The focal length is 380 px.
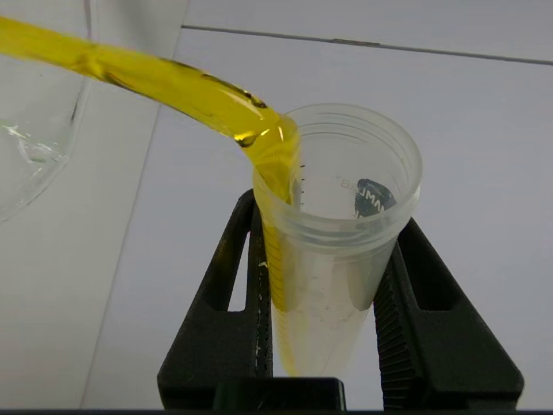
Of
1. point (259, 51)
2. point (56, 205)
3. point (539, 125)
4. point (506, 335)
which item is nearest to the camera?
point (56, 205)

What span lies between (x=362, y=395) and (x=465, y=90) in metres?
0.267

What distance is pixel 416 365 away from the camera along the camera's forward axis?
9.7cm

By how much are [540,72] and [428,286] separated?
29.5 cm

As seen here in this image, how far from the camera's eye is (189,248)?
1.043 feet

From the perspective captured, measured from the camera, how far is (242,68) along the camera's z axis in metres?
0.355

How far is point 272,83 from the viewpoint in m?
0.348

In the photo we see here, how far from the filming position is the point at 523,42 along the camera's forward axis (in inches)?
12.63

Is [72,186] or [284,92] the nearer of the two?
[72,186]

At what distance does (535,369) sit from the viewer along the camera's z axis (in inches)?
10.61

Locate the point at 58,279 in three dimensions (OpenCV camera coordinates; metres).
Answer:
(-0.145, 0.048, 0.251)

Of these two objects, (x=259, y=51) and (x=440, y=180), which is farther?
(x=259, y=51)

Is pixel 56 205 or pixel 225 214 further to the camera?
pixel 225 214

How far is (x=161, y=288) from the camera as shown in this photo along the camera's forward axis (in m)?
0.312

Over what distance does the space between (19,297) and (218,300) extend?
16.5cm

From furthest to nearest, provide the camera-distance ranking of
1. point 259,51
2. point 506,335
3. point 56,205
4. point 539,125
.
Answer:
point 259,51
point 539,125
point 506,335
point 56,205

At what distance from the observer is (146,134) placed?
0.341 m

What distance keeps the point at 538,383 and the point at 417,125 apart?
21.9 cm

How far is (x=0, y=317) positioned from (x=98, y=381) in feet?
0.402

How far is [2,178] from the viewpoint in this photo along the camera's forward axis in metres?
0.196

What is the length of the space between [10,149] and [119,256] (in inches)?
5.68

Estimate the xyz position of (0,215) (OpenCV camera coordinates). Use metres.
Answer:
(-0.144, 0.004, 0.198)

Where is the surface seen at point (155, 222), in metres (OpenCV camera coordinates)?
(-0.104, 0.013, 0.327)
